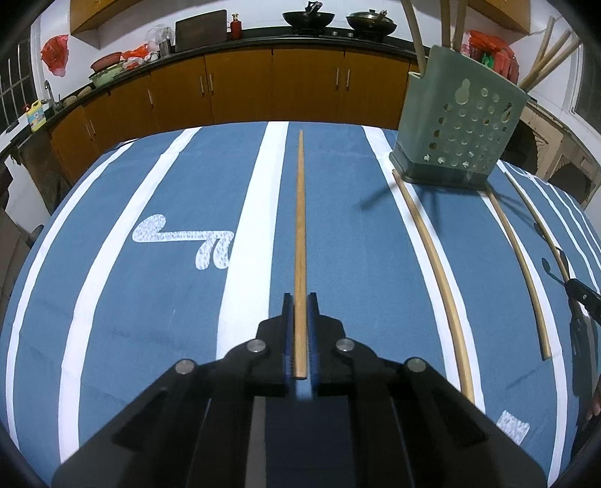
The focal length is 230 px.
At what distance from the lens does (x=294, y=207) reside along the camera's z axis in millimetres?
185

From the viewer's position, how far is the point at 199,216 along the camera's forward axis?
177mm

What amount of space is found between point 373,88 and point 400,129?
117.6cm

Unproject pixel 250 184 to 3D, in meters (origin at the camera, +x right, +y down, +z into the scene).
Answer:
(-0.046, -0.054, 0.203)

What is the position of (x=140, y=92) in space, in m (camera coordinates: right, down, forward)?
(-1.017, -0.967, 0.961)

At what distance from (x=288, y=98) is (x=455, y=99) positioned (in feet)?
4.041

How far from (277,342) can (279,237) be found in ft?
0.312

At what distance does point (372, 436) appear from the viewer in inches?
1.53

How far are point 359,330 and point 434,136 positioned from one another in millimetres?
182

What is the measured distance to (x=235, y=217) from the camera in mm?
176

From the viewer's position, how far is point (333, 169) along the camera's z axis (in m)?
0.221

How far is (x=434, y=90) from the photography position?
0.136 meters

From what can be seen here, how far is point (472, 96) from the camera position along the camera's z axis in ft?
0.424

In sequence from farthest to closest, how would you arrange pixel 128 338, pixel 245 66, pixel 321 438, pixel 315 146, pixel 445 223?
pixel 245 66 → pixel 315 146 → pixel 445 223 → pixel 128 338 → pixel 321 438

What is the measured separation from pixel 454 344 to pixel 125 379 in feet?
0.677

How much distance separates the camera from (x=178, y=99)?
1063mm

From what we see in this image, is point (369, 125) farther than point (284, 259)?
Yes

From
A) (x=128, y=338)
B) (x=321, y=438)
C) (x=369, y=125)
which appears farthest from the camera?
(x=369, y=125)

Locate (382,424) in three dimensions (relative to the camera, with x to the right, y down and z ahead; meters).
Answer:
(0.020, 0.044, 0.041)

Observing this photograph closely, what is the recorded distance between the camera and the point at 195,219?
175 mm

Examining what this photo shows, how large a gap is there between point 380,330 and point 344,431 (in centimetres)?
6.2

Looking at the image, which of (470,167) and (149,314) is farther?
(470,167)

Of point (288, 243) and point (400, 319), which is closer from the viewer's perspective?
point (400, 319)
